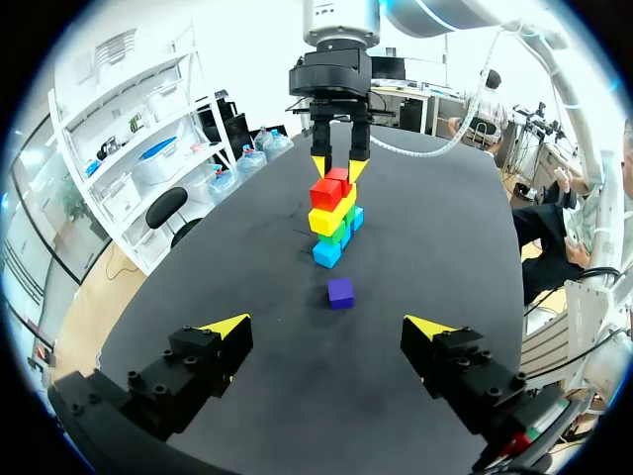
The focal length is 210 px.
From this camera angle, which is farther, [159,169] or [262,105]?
[262,105]

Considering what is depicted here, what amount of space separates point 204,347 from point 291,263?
269mm

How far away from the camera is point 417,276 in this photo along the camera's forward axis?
0.942 ft

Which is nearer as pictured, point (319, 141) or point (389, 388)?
point (389, 388)

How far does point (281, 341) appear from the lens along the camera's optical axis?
0.245 metres

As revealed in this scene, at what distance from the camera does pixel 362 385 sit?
0.649 ft

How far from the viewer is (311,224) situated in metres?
0.275

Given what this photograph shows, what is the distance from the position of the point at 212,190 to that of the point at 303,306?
1.406 m

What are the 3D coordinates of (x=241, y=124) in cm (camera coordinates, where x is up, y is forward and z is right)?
(110.3, 161.2, -78.6)

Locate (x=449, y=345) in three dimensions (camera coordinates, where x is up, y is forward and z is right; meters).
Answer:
(-0.039, 0.061, 0.046)

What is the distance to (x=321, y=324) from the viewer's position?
0.846 feet

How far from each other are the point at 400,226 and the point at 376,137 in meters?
0.454

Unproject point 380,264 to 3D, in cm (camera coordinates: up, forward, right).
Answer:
(-3.5, 31.0, 8.3)

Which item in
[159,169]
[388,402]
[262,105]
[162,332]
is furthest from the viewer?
[262,105]

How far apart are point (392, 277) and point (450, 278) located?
9.6 cm

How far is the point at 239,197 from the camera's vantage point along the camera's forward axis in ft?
1.575

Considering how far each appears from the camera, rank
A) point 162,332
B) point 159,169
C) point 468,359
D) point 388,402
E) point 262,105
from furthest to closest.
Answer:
point 262,105 → point 159,169 → point 162,332 → point 388,402 → point 468,359

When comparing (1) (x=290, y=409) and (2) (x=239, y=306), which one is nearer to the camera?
(1) (x=290, y=409)

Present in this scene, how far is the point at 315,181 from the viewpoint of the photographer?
48.6 cm

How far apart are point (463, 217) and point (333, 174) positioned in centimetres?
28.9

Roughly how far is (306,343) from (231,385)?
11.9 cm

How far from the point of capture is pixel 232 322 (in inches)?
3.67

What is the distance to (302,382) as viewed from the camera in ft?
0.679
